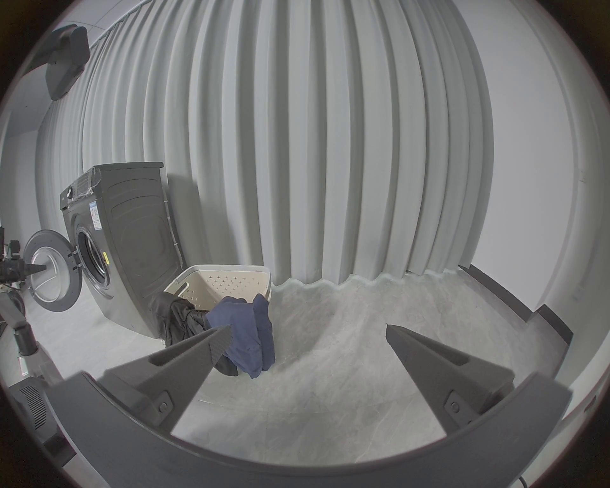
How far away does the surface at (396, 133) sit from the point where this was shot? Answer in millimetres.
750
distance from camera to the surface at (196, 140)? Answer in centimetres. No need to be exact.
71
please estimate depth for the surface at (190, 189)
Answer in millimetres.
875
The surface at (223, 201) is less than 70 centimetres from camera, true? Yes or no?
no
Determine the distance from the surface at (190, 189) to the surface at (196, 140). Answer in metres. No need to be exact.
0.30
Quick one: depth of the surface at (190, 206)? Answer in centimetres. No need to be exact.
90
